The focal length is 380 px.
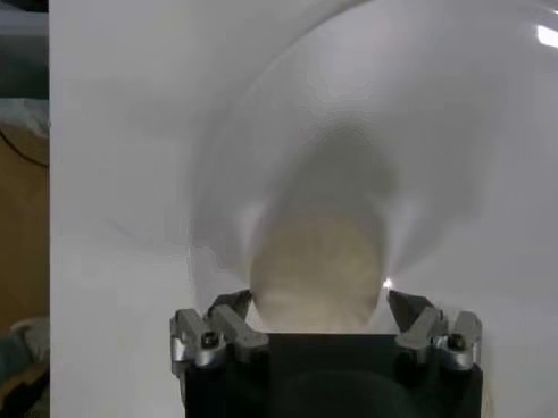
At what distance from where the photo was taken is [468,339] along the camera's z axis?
149 mm

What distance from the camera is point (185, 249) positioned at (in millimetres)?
259

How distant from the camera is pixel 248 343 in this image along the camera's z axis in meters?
0.148

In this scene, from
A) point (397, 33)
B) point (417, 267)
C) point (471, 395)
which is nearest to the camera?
point (471, 395)

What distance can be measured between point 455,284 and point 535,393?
9.5cm

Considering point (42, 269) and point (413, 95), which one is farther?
point (42, 269)

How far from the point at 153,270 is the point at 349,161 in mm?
150

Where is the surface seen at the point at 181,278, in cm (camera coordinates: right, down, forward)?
(-6.6, 4.7, 26.0)

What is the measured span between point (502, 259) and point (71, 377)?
0.307 meters

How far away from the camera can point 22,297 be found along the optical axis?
1102mm

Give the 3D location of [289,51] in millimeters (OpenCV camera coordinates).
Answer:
(6, -93, 224)

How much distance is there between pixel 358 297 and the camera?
24.7 cm

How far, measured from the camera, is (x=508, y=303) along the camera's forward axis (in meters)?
0.244

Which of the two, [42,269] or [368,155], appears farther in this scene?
[42,269]

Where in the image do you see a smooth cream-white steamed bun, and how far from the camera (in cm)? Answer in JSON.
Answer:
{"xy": [316, 273], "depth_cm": 24.7}

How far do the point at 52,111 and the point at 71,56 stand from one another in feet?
0.128

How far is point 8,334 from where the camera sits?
41.46 inches

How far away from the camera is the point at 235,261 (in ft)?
0.808
